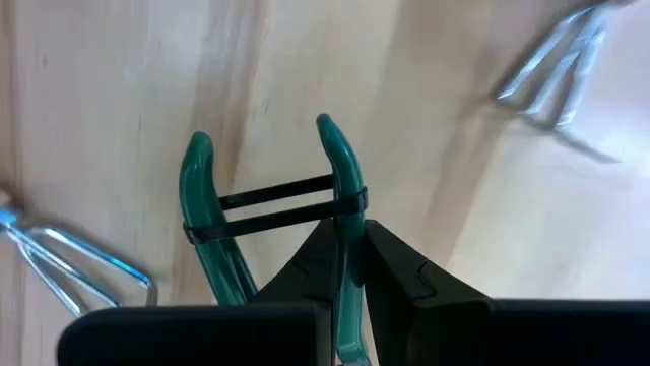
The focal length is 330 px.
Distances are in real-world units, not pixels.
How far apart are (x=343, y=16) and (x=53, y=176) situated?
0.391 feet

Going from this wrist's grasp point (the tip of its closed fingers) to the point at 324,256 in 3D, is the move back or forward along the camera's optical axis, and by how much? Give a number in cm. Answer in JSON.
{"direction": "back", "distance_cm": 3.1}

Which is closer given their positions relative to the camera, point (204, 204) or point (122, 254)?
point (204, 204)

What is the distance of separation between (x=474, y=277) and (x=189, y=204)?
0.442 feet

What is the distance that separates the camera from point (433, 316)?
5.2 centimetres

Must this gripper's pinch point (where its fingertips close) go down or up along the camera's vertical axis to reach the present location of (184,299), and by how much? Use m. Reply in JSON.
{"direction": "down", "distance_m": 0.032}

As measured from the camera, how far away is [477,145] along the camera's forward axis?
13.8 centimetres

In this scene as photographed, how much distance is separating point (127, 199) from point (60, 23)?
61 millimetres

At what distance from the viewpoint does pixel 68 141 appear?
4.57 inches

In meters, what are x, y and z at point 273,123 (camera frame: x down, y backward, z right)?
(-0.022, -0.124, -0.019)

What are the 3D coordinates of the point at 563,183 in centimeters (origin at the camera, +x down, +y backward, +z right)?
(0.1, -15.0, 10.9)

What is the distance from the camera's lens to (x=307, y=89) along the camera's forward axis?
4.79 inches

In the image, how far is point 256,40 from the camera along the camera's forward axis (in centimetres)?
11.4

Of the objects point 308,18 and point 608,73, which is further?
point 608,73

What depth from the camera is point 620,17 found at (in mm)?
129

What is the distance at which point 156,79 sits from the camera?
0.373ft

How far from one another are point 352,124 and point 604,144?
0.380 ft

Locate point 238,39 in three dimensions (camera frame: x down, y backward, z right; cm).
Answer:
(-4.9, -11.3, -2.9)

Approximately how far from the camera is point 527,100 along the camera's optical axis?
0.134 meters

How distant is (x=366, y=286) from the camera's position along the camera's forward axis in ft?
0.293

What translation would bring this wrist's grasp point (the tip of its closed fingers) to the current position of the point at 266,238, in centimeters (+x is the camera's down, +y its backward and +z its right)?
(0.5, -2.8, -3.4)

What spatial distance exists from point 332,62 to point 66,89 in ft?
0.300

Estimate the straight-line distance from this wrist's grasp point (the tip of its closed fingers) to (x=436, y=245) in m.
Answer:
0.059

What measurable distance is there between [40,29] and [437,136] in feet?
0.469

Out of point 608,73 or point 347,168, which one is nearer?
point 347,168
